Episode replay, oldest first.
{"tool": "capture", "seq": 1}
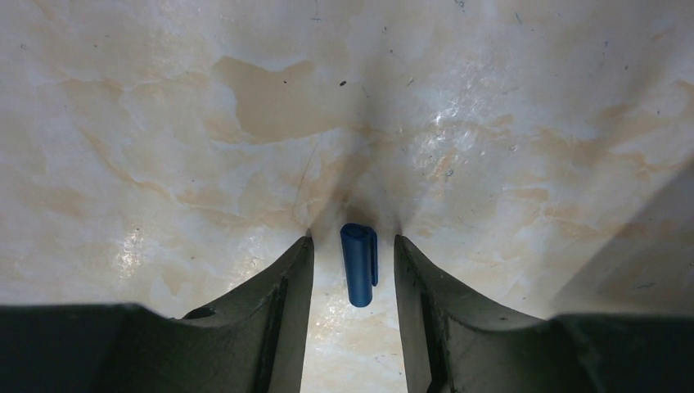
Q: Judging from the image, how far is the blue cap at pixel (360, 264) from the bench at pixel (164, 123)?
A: It's about 9.0cm.
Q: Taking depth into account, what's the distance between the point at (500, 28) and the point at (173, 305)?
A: Straight line: 18.3cm.
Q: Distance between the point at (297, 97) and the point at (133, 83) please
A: The distance is about 5.4cm.
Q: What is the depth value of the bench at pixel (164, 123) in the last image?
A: 12.3cm.
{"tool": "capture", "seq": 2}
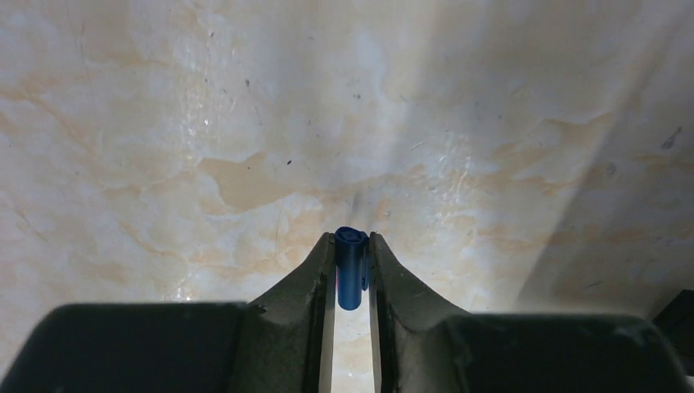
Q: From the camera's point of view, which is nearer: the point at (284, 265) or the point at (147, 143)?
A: The nearer one is the point at (147, 143).
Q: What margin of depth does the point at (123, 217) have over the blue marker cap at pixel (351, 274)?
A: My estimate is 2.9cm.
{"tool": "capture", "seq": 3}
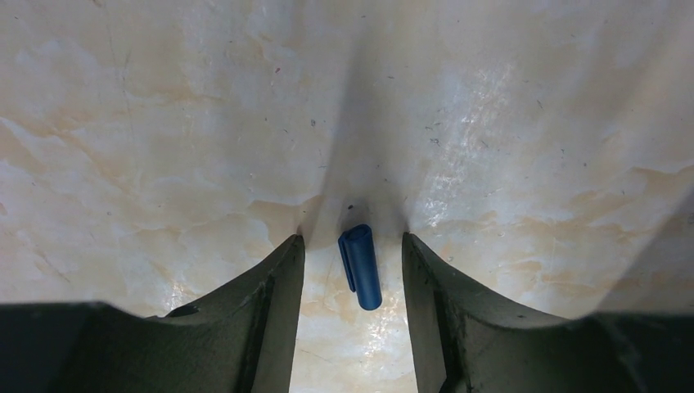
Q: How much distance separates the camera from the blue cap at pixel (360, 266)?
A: That's 14.9cm.
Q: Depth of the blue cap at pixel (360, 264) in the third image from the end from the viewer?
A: 14.5cm from the camera.
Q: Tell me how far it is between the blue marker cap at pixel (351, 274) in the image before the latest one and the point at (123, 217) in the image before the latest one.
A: About 11.9cm.
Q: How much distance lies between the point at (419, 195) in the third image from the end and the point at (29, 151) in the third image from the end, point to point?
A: Straight line: 14.6cm.
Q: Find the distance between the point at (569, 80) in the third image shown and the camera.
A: About 11.9cm.
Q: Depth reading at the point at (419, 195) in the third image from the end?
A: Roughly 14.0cm from the viewpoint.
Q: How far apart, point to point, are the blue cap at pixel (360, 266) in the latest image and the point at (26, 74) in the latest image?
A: Straight line: 13.7cm.
